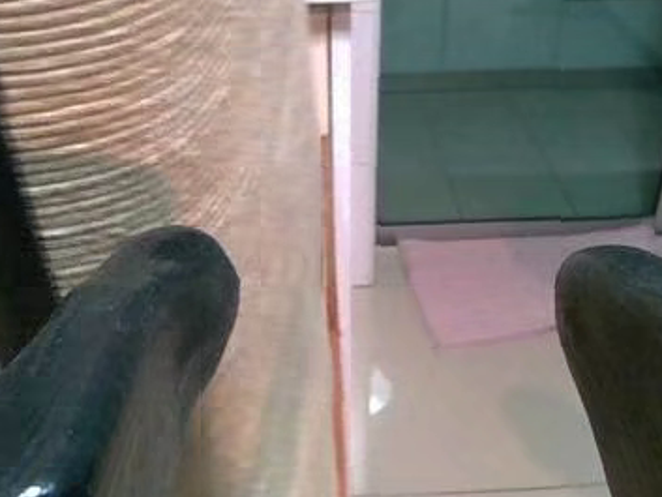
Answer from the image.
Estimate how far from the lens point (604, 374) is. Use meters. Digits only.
0.091
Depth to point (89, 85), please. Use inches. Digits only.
3.3
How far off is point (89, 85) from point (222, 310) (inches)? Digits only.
1.4
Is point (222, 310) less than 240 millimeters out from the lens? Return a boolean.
True
